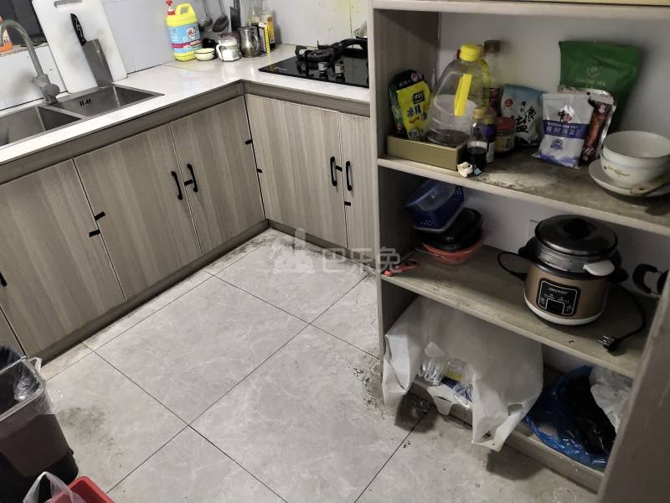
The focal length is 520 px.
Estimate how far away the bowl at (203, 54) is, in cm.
268.5
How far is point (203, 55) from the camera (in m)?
2.662
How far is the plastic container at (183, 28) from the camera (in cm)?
268.3
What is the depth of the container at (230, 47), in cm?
262.6
